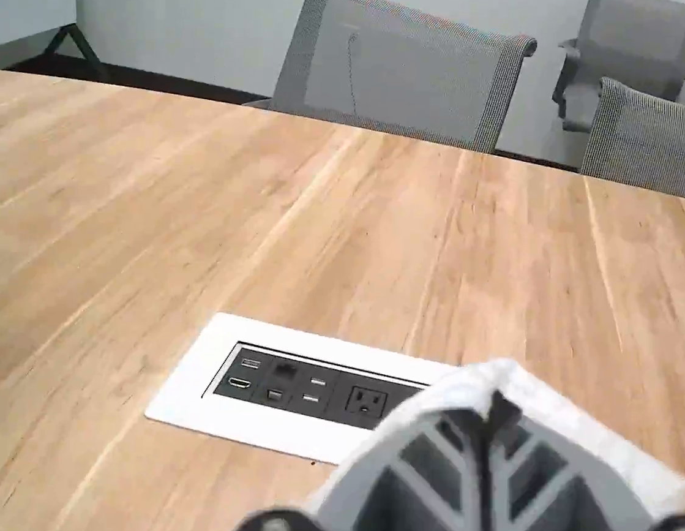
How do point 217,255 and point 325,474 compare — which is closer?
point 325,474

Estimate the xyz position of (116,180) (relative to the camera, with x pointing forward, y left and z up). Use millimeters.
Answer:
(692, 252, 93)

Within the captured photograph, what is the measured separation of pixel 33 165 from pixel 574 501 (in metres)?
0.739

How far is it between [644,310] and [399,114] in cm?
58.7

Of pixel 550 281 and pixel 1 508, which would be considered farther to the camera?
pixel 550 281

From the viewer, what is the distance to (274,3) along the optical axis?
2593 mm

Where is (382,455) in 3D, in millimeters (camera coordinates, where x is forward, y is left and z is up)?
(96, -6, -31)

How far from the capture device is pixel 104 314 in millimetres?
503

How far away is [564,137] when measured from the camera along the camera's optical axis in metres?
2.463

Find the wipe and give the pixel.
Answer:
[594,439]

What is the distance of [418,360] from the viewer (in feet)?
1.594

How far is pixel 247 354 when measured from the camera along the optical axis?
47.8cm

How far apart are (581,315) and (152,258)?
0.412 meters

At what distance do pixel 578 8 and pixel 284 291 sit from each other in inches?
86.53

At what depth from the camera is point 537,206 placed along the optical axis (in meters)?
0.765

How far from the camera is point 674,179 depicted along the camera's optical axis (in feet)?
2.896

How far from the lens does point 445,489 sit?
0.096 meters
